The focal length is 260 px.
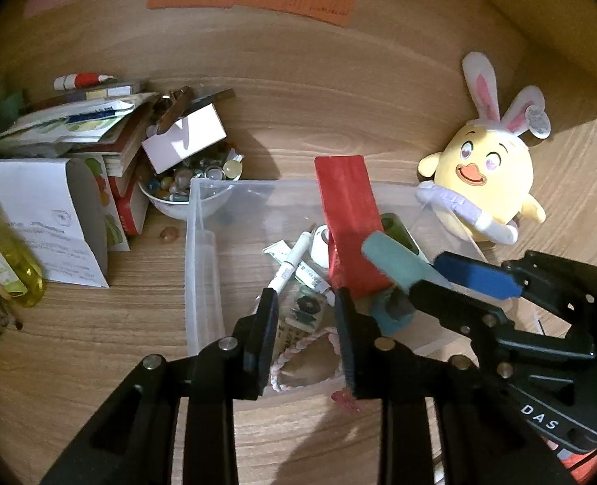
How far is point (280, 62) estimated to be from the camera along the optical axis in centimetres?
21.8

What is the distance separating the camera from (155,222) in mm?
243

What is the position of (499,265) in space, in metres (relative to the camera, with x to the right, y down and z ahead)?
(0.324, 0.041, 0.319)

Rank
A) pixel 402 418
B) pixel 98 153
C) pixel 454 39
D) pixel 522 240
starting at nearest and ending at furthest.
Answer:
1. pixel 402 418
2. pixel 98 153
3. pixel 454 39
4. pixel 522 240

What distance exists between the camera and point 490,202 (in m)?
0.254

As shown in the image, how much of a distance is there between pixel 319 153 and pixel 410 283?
239 millimetres

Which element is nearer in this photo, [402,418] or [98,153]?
[402,418]

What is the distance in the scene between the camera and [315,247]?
23.4cm

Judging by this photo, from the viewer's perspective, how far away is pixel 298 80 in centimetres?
23.9

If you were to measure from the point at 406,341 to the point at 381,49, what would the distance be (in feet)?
1.038

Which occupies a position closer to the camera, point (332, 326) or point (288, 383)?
point (288, 383)

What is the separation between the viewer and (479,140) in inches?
10.05

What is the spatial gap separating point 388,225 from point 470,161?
6.48 inches

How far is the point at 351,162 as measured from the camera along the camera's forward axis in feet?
0.726

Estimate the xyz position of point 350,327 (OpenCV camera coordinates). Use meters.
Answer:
(0.019, 0.032, 0.089)

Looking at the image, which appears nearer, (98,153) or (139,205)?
(98,153)

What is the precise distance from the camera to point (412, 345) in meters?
0.211

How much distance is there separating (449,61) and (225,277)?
15.06 inches

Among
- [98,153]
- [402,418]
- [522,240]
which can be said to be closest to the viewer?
[402,418]

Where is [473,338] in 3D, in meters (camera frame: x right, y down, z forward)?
(0.077, 0.044, 0.088)

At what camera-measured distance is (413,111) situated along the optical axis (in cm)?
29.4

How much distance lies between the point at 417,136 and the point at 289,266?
0.282 m

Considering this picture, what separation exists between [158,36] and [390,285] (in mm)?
332
